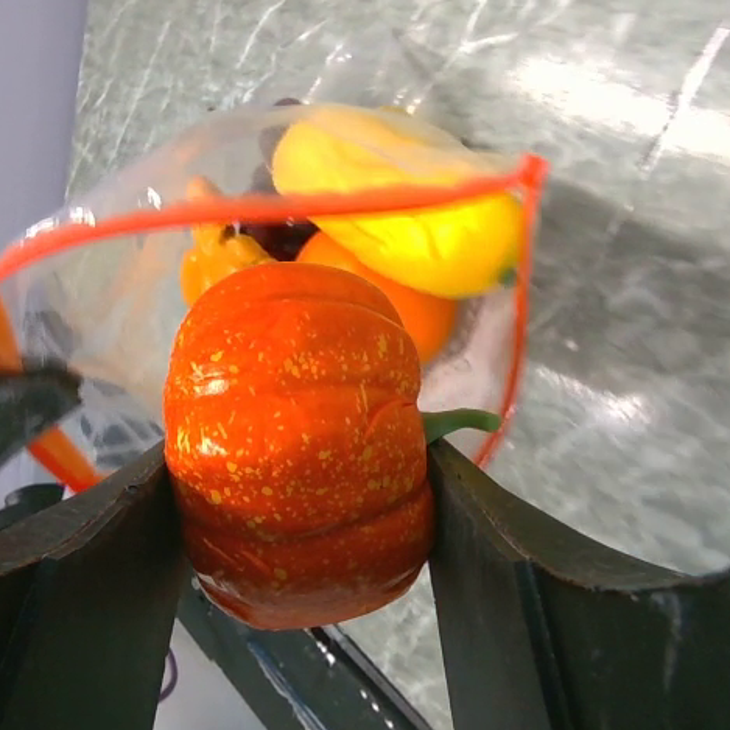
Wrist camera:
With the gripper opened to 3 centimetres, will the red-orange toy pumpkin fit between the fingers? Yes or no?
no
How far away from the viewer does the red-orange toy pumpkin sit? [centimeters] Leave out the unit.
10.5
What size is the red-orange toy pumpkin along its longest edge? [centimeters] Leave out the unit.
7.4
